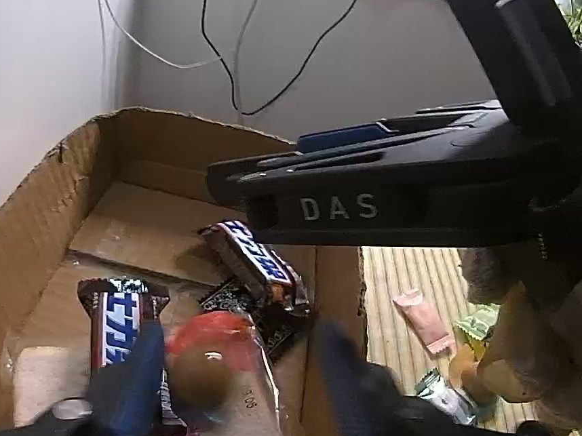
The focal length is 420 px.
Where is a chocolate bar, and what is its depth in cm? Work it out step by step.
Pixel: (260, 268)
Edge pixels: (215, 224), (305, 314)
Apparent span = √((305 - 215)² + (314 - 224)²) = 127 px
True span ≈ 7.3 cm
Depth = focal length × true span / apparent span = 420 × 7.3 / 127 = 24.1 cm
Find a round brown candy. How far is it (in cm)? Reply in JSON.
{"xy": [200, 379], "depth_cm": 15.1}
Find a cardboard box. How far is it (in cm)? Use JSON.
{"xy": [121, 192], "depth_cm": 29.2}
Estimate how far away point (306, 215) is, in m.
0.106
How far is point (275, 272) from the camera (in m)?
0.226
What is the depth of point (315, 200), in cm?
10.2
